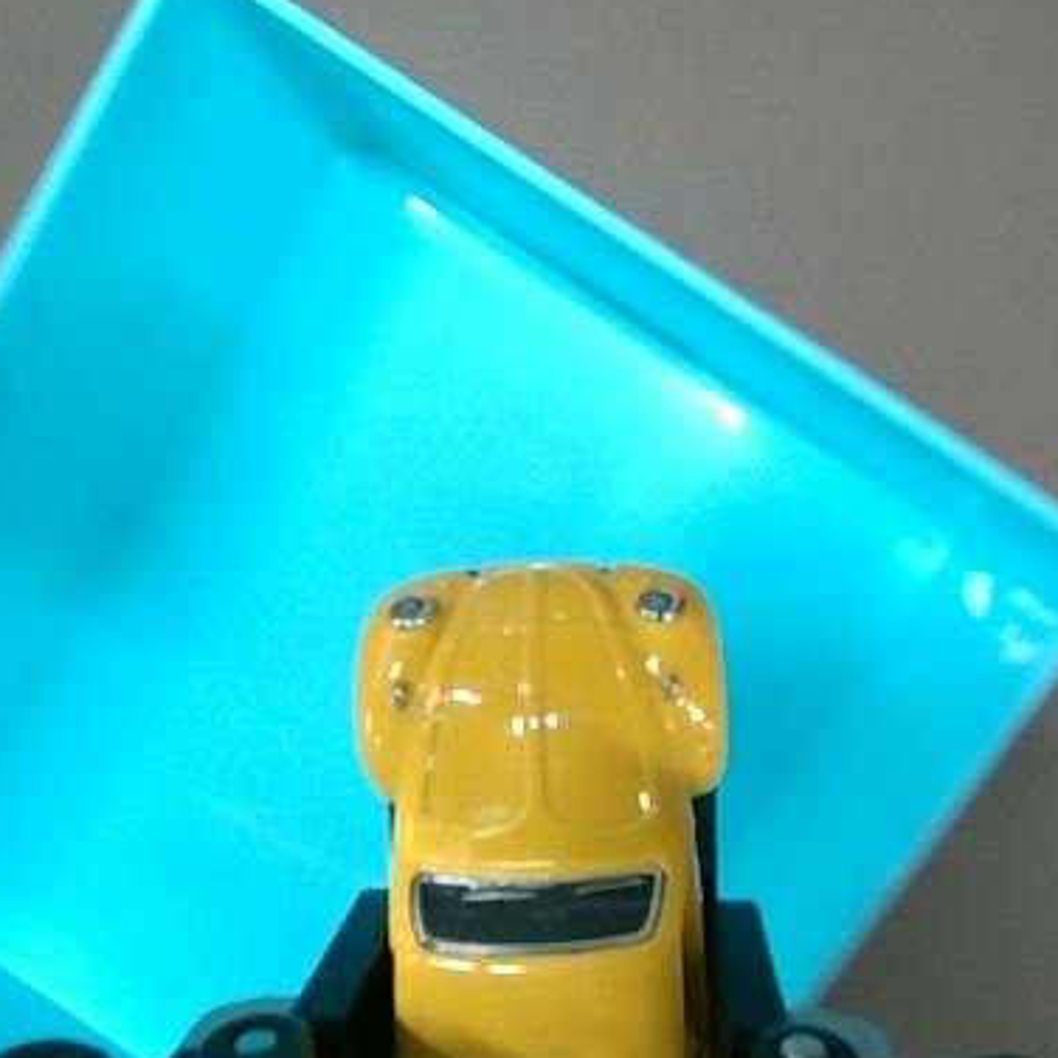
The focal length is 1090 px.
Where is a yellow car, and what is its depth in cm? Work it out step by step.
Location: (544, 724)
Opposite edges: (392, 904), (702, 904)
Size in the image = 702 - 392 = 310 px
Actual size ≈ 3.8 cm
Distance = focal length × actual size / size in the image = 1090 × 3.8 / 310 = 13.4 cm
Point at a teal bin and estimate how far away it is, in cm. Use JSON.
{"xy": [299, 353], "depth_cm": 33.9}
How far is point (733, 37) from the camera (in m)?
0.31
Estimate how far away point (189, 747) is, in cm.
35.9
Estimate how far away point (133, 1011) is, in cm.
37.3
